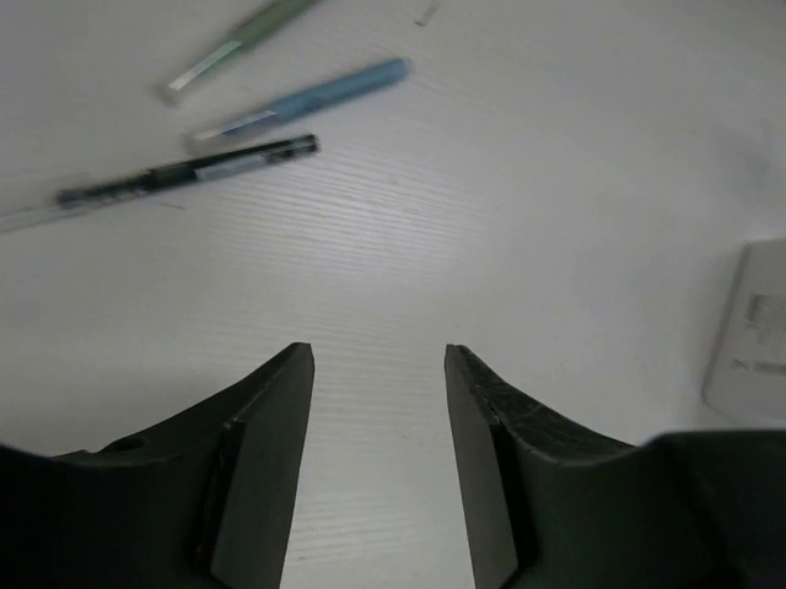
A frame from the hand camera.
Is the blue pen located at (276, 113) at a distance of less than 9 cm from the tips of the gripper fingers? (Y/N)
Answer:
N
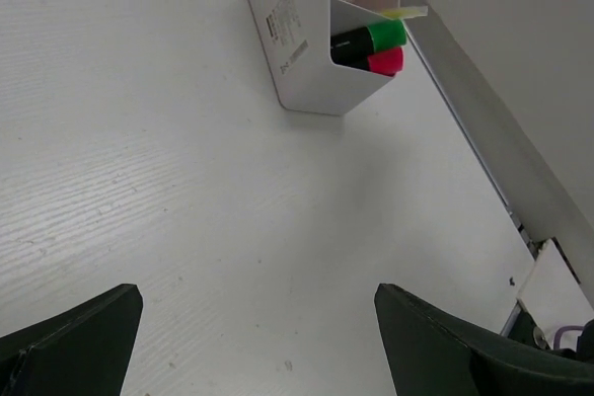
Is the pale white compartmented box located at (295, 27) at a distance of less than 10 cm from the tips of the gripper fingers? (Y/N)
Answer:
N
